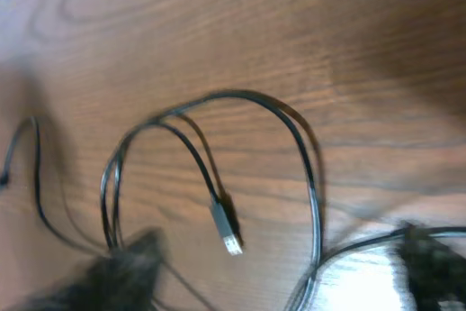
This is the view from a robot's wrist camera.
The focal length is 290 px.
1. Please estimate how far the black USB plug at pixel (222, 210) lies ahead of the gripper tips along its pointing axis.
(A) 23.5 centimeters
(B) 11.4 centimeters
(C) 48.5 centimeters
B
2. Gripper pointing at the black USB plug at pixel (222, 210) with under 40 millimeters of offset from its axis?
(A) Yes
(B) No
B
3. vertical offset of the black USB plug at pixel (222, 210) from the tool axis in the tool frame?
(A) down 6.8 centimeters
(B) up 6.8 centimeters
A
